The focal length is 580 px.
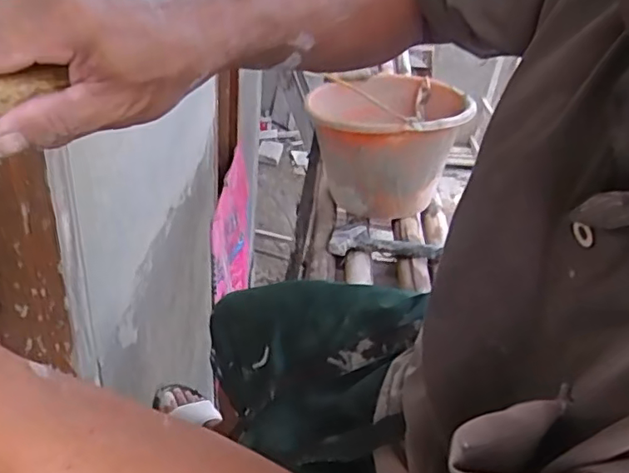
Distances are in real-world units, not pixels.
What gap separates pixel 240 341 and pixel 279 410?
14.3 centimetres

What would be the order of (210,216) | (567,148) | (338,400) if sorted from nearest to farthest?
(567,148) < (338,400) < (210,216)

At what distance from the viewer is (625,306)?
22.2cm

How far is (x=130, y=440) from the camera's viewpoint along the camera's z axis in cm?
21.4

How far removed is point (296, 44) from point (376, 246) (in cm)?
59.7

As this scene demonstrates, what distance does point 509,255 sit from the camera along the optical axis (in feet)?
1.02

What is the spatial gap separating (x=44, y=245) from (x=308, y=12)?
402 millimetres

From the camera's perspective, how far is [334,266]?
917mm

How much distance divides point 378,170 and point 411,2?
1.876 feet

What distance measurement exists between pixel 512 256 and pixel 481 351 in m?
0.06

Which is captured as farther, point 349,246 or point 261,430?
point 349,246

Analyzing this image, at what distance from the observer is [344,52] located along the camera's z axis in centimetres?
37.9

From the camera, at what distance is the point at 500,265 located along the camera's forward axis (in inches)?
12.60

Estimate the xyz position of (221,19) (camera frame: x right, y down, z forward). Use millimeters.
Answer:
(-49, -113, 303)

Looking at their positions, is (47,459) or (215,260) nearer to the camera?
(47,459)

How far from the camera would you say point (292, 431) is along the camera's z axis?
21.66 inches

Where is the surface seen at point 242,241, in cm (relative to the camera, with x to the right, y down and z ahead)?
(-26.1, 1.7, 210.0)

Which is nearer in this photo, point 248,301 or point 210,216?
point 248,301

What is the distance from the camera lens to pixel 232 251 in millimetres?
2047

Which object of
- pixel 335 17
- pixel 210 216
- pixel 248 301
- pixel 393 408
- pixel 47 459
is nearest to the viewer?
pixel 47 459

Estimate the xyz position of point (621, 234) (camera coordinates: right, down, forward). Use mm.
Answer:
(120, -1, 227)

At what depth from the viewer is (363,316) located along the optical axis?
1.948 feet

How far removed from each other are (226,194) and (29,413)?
5.276ft
